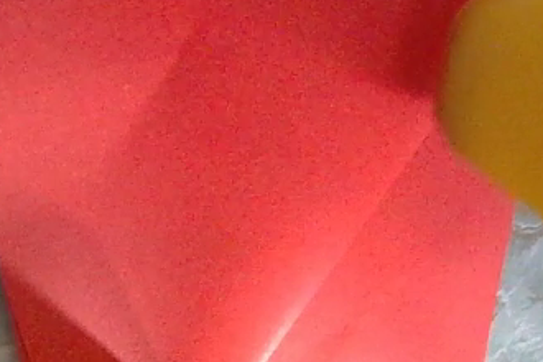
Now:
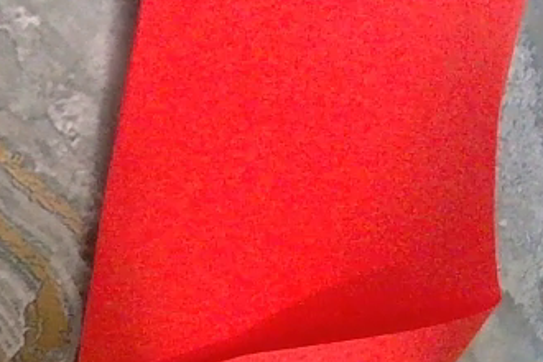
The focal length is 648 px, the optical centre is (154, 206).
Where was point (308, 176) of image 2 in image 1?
out of view
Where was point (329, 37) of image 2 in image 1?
out of view
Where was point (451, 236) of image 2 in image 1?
out of view
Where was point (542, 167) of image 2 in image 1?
out of view
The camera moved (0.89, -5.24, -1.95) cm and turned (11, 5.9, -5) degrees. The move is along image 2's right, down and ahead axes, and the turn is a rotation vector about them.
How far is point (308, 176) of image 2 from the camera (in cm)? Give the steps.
In image 1: out of view, so can't triangulate
Estimated depth ~ 10.8 cm
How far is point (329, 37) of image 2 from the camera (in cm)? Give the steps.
In image 1: out of view, so can't triangulate
Estimated depth ~ 10.4 cm
